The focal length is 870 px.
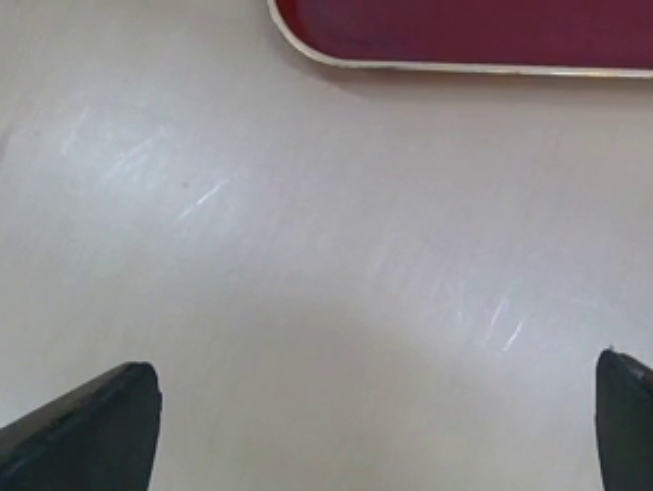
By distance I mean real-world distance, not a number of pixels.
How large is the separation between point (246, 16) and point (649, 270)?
164 mm

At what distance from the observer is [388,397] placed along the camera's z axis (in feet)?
0.949

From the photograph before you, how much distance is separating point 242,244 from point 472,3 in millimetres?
114

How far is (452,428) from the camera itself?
287 mm

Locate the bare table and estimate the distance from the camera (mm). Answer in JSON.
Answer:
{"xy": [31, 64], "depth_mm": 309}

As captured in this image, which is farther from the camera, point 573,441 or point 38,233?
point 38,233

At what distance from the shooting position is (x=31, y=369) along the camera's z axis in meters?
0.299

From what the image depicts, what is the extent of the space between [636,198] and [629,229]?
0.036 feet

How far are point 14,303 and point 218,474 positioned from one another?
9.0 cm

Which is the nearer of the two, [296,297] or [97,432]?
[97,432]

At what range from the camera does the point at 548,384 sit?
0.937 ft

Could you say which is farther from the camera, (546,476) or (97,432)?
(546,476)

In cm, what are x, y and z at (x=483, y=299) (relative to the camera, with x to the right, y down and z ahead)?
(5.3, 1.8, 29.0)

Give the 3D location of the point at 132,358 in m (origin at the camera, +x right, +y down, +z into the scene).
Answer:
(-0.065, 0.038, 0.297)

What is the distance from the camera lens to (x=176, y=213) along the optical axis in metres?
0.300

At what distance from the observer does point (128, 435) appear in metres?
0.134

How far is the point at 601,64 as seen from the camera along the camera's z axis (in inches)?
11.44

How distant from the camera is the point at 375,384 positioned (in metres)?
0.290
